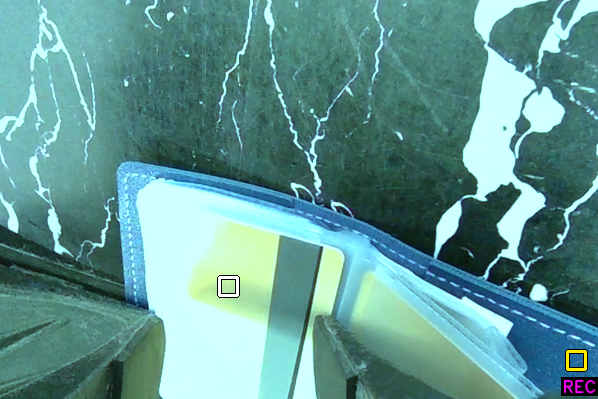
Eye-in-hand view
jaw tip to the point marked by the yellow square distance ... 89 mm.
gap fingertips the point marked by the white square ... 15 mm.
